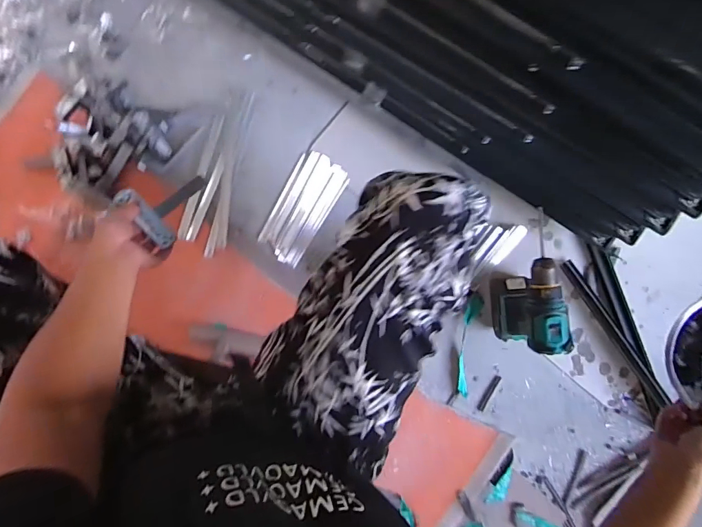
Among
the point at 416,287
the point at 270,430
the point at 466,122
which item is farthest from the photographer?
the point at 466,122

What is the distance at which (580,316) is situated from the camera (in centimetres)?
84.1

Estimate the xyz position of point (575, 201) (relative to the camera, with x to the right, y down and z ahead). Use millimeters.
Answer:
(383, -106, 702)

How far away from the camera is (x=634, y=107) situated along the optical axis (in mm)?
500

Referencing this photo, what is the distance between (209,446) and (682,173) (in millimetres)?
672

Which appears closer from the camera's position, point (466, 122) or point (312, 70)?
point (466, 122)

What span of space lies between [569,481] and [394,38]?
89.1cm

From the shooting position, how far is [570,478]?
0.827 metres

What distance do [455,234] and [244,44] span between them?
781 millimetres

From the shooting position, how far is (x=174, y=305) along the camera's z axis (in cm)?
91.6

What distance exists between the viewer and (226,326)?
884 mm

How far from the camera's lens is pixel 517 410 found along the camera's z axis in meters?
0.849

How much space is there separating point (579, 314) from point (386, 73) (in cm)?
60.6

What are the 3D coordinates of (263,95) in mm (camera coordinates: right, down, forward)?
(-192, -372, 943)

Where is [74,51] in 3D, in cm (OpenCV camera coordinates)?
(-61.6, -47.4, 96.6)

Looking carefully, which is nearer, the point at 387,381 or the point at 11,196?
the point at 387,381

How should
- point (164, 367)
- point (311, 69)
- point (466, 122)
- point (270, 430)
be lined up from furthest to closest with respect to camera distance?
point (311, 69) > point (466, 122) > point (164, 367) > point (270, 430)

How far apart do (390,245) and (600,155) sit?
41.3cm

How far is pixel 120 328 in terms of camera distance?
469mm

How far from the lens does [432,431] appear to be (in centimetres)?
85.6

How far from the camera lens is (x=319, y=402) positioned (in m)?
0.437

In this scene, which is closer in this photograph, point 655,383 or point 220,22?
point 655,383

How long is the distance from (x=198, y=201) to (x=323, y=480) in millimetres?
749
